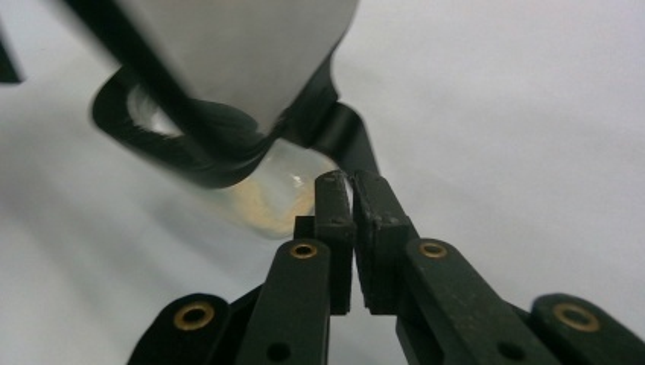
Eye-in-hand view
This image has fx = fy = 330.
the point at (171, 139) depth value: 10.7 centimetres
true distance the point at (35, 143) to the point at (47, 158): 2.5 centimetres
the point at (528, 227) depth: 14.9 centimetres
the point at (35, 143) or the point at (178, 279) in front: the point at (178, 279)
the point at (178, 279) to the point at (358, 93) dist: 15.0 centimetres
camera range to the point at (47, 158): 24.6 centimetres
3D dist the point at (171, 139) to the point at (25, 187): 21.2 centimetres
